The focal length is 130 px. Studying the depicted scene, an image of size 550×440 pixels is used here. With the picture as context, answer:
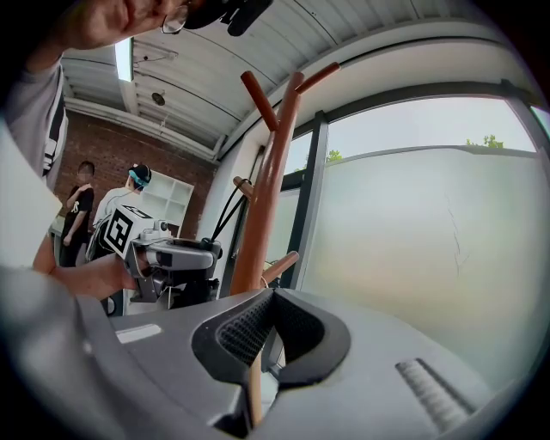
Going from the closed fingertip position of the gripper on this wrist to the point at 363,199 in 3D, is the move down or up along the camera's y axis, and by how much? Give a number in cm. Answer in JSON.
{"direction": "up", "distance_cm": 18.6}

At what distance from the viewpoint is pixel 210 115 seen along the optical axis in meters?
1.52

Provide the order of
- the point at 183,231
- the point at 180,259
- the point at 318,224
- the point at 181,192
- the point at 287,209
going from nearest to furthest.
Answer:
the point at 180,259 < the point at 318,224 < the point at 287,209 < the point at 181,192 < the point at 183,231

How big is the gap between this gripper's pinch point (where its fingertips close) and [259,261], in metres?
0.04

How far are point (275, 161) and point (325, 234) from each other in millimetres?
743

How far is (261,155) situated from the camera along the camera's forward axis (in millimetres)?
1662

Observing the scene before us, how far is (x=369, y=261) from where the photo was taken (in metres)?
0.58

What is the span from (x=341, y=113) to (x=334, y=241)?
1128 mm

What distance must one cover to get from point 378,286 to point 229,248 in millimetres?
1446

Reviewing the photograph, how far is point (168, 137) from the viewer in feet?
5.00

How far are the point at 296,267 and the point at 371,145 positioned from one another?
0.97 m

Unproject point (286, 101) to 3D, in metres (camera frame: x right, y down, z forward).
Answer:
(0.016, -0.207, 0.177)

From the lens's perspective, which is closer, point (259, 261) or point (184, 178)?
point (259, 261)

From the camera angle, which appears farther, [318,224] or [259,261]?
[318,224]

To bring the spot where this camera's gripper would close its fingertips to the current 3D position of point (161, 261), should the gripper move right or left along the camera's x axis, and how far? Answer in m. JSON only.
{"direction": "left", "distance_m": 0.166}

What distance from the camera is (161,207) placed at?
5.296ft

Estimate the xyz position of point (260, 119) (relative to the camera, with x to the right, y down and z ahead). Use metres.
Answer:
(-0.194, -1.238, 1.318)

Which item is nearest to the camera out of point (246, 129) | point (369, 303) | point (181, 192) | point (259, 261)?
point (259, 261)

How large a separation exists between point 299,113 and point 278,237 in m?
1.27

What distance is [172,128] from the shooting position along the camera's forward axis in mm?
1688

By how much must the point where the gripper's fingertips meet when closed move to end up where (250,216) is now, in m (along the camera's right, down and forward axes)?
(-0.023, -0.060, 0.038)

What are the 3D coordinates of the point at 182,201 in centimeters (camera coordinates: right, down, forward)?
(-150.7, -33.4, 180.9)

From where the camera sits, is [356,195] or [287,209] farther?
[287,209]

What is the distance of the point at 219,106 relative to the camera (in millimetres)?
1354

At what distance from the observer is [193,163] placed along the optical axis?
6.745ft

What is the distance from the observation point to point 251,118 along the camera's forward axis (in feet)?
4.35

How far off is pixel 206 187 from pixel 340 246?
242.6 cm
